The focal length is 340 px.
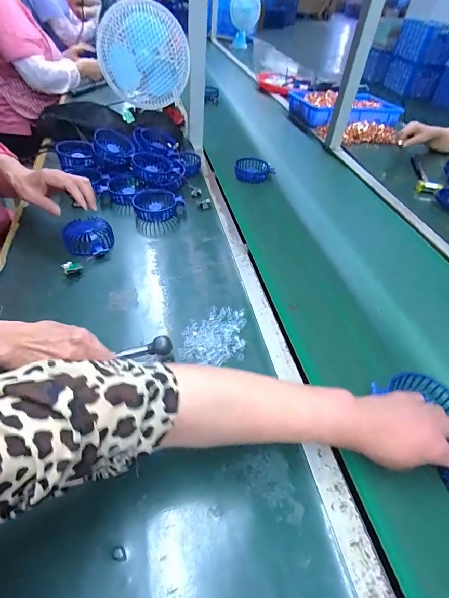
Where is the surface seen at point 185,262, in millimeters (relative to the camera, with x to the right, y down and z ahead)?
(-72, -66, 621)

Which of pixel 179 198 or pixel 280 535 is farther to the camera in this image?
pixel 179 198

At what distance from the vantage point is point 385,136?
3.605ft

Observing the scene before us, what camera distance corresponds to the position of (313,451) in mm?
397

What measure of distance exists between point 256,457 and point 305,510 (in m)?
0.069

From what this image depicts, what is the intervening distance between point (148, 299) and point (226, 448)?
10.37 inches

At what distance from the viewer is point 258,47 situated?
2.284m

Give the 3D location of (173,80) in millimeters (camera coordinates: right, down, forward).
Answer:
(-126, -537, 836)

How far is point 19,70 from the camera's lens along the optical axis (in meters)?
1.101

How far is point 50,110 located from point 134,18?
0.363 meters

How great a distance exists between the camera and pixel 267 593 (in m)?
0.305

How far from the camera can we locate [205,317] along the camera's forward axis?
0.519 meters

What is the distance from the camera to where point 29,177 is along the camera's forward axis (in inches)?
22.78

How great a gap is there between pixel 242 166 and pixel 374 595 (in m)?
0.817

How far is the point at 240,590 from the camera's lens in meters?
0.306

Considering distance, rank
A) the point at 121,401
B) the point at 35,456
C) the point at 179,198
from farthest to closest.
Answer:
the point at 179,198 → the point at 121,401 → the point at 35,456

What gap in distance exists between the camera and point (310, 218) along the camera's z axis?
1255 millimetres

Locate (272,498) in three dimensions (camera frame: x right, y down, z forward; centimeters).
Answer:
(5.0, 20.9, 35.6)

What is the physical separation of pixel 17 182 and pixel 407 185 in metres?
1.025

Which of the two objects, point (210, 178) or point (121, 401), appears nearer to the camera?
point (121, 401)

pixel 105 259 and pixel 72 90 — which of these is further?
pixel 72 90

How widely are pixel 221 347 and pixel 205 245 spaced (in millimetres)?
242

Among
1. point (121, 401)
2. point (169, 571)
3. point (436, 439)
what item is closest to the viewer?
point (121, 401)
